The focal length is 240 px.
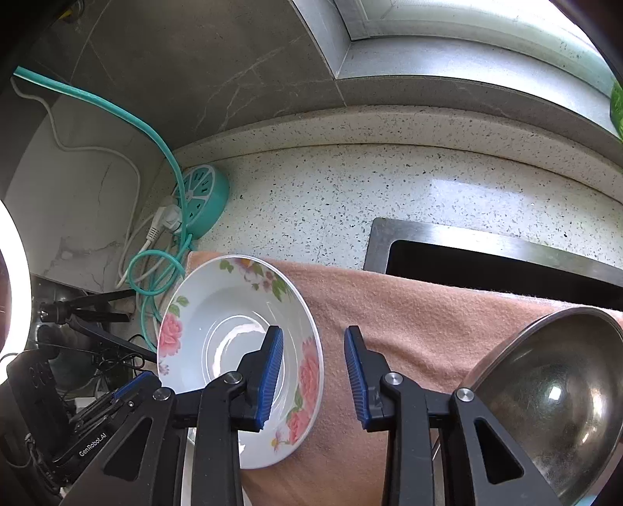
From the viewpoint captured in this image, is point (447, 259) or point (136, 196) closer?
point (447, 259)

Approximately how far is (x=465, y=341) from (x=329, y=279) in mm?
110

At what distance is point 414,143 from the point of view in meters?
0.214

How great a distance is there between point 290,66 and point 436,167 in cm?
17.5

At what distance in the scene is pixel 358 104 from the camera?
0.200 meters

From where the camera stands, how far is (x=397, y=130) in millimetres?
206

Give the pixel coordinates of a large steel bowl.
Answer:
(545, 409)

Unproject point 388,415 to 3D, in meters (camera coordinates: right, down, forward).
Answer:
(0.025, 0.047, 0.064)

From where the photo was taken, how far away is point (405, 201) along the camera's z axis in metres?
0.208

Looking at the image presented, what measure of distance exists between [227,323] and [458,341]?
0.624 feet

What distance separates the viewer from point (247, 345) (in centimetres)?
19.4

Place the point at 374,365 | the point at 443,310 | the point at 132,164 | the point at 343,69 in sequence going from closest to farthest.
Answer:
1. the point at 374,365
2. the point at 443,310
3. the point at 343,69
4. the point at 132,164

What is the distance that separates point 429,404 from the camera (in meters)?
0.066

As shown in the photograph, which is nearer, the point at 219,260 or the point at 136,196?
the point at 219,260

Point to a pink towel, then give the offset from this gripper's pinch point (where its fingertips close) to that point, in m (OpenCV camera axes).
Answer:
[409, 311], offset (0.065, -0.008, 0.023)

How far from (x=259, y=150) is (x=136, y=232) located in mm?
236

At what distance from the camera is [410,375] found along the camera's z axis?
0.457ft

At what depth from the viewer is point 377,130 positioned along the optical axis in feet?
0.706

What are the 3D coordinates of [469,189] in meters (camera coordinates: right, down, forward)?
(0.151, -0.076, 0.184)
